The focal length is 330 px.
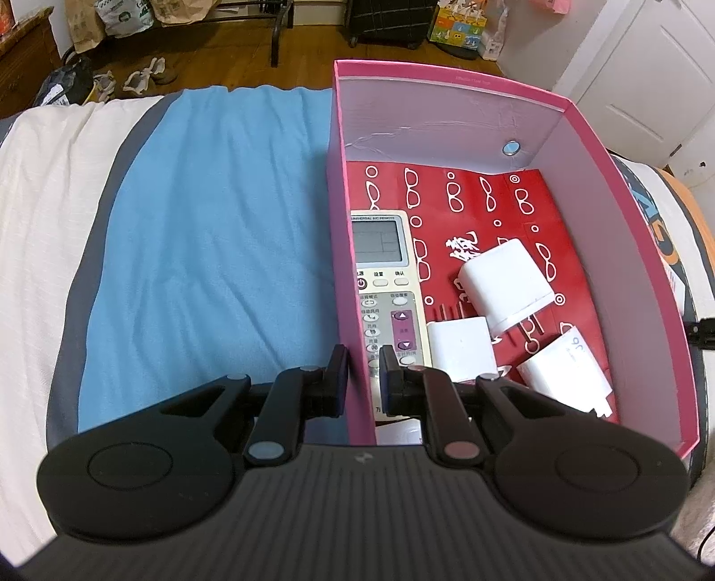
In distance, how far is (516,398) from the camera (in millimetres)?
78

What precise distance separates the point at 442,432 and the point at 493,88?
9.61 inches

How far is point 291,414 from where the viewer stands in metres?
0.075

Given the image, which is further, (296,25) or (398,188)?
(296,25)

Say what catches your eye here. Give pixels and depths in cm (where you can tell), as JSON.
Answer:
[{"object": "pink box", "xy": [347, 277]}, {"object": "air-conditioner remote", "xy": [387, 286], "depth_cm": 21.3}, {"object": "blue blanket", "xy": [215, 250], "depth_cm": 22.8}]

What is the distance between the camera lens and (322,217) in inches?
9.97

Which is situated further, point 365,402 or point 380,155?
point 380,155

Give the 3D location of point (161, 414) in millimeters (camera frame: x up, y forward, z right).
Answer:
(-32, 62, -46)

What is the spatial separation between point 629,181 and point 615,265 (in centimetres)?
30.3

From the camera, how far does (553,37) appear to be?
2.966 feet

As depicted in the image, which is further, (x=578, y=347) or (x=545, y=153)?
(x=545, y=153)

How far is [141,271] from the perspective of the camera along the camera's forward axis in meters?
0.211

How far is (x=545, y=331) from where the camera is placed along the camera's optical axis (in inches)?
8.48

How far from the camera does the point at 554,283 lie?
233mm

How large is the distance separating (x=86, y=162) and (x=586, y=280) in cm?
48.4

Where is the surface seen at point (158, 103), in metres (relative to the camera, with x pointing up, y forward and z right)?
(0.200, 0.294, -0.233)

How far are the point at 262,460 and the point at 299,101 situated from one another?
0.345 meters

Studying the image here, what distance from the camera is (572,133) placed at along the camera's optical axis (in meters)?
0.223
